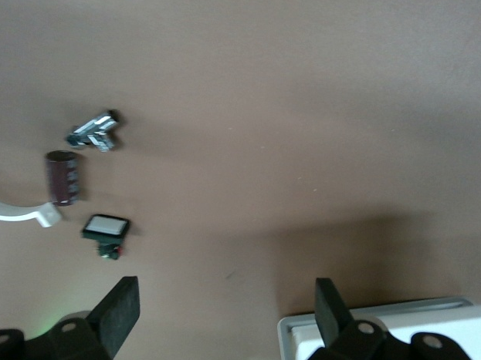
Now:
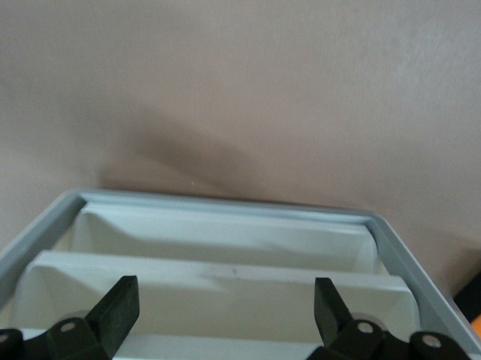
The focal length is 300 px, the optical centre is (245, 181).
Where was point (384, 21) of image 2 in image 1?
[449, 211]
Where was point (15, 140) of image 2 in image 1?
[243, 300]
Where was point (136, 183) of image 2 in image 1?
[312, 307]
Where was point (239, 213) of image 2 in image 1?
[379, 314]
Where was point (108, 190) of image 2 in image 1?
[298, 315]
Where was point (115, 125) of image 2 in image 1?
[301, 283]
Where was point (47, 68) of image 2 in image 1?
[265, 265]
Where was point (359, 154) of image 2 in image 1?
[445, 269]
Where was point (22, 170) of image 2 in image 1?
[245, 313]
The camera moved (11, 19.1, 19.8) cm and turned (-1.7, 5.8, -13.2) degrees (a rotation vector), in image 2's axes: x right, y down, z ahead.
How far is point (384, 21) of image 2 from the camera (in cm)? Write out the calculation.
Same point in image 1: (449, 211)
Lens distortion: small
Without the rotation = (449, 211) rotated by (1.7, -5.8, 13.2) degrees = (397, 240)
Parallax in y = 240 - 21 = 219 px
Pixels from centre = 240 - 181 = 59 px
Depth = (focal length × move down - pixels from centre × move ahead) / parallax = (300 × 19.1 - 59 × 19.8) / 219 = (5730 - 1168.2) / 219 = 4561.8 / 219 = 20.8 cm
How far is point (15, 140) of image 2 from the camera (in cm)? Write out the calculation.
Same point in image 1: (243, 300)
Lens distortion: small
Without the rotation = (243, 300) rotated by (1.7, -5.8, 13.2) degrees = (187, 284)
Parallax in x = 187 - 15 = 172 px
Pixels from centre = 187 - 245 = -58 px
Depth = (focal length × move right - pixels from centre × move ahead) / parallax = (300 × 11 - (-58) × 19.8) / 172 = (3300 - (-1148.4)) / 172 = 4448.4 / 172 = 25.9 cm
